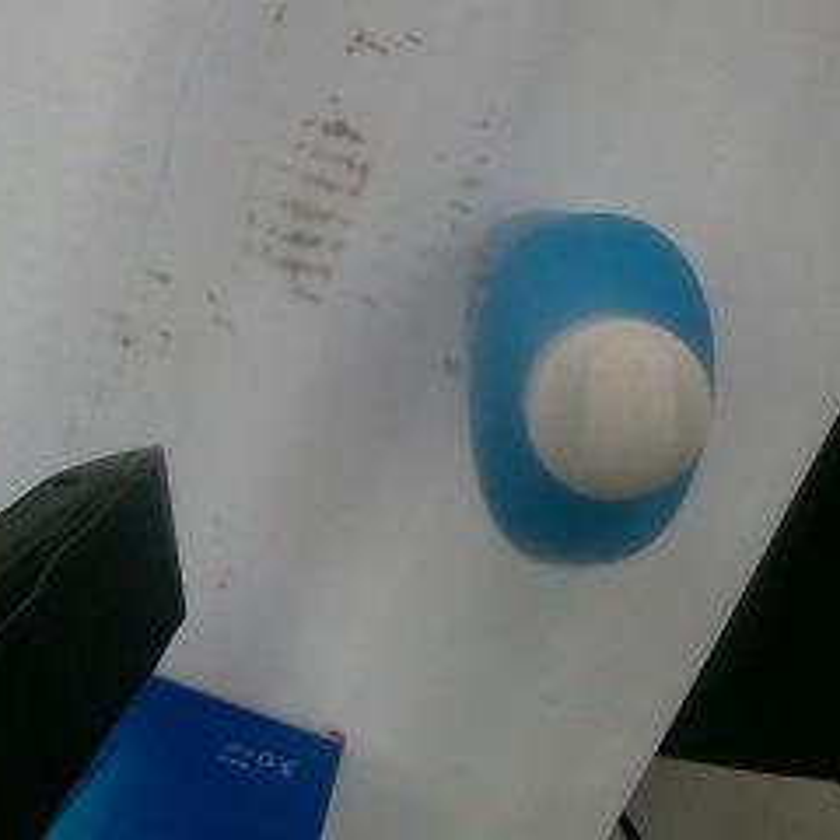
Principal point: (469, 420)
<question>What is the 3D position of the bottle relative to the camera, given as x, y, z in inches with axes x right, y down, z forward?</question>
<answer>(0.3, 0.1, 6.0)</answer>
